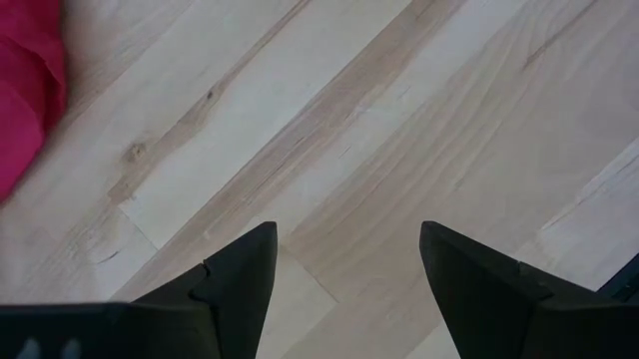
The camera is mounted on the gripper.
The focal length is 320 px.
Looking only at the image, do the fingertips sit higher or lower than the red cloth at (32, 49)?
lower
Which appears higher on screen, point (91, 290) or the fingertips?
the fingertips
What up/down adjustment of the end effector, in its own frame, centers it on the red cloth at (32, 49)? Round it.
up: 6 centimeters
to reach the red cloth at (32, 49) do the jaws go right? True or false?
false
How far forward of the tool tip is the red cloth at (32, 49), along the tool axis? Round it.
9 centimeters
